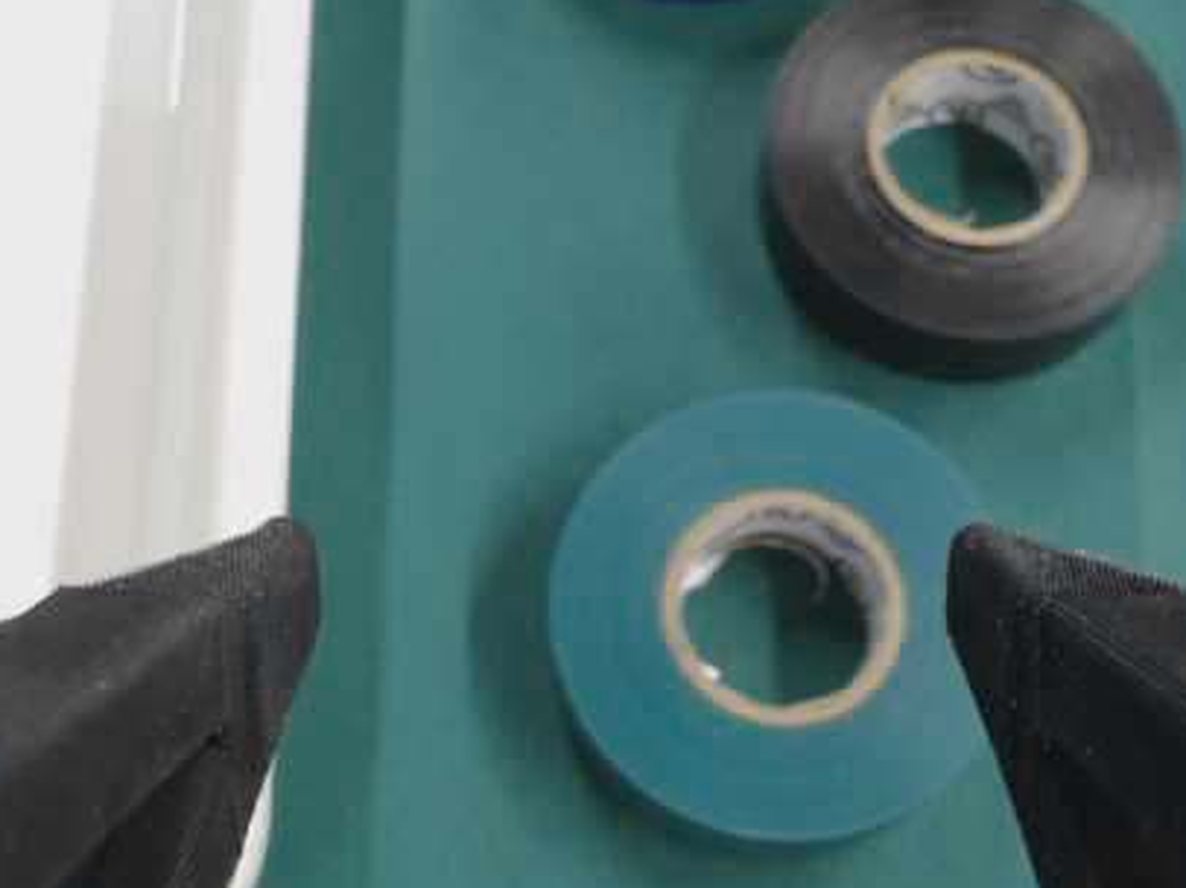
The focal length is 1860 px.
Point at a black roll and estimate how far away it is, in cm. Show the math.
Position in the image: (933, 296)
Endpoints: (766, 173), (1181, 173)
Apparent size = 1181 - 766 = 415 px
Physical size ~ 7.0 cm
Distance from the camera = focal length * physical size / apparent size = 1860 * 7.0 / 415 = 31.4 cm
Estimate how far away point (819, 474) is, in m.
0.291
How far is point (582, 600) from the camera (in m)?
0.282
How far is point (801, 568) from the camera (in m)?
0.303
